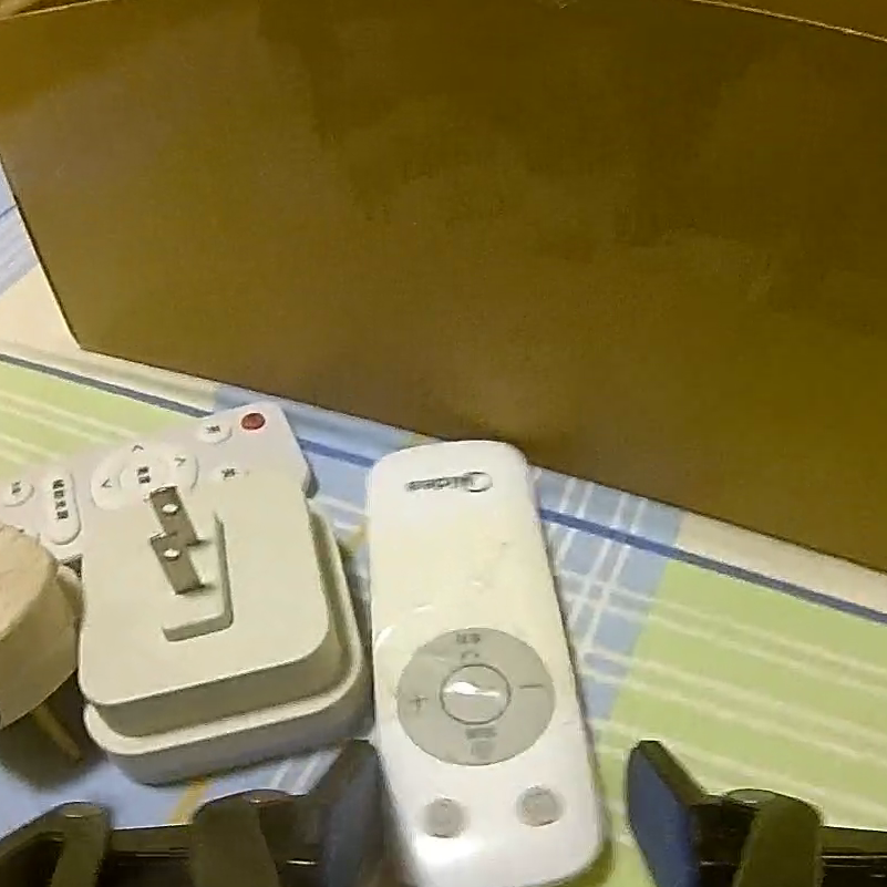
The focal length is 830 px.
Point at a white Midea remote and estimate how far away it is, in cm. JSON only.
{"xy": [484, 748], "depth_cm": 15.9}
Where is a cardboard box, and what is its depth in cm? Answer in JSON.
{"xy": [816, 223], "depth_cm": 13.3}
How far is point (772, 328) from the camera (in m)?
0.156
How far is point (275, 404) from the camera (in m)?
0.242
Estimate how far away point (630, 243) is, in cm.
15.4
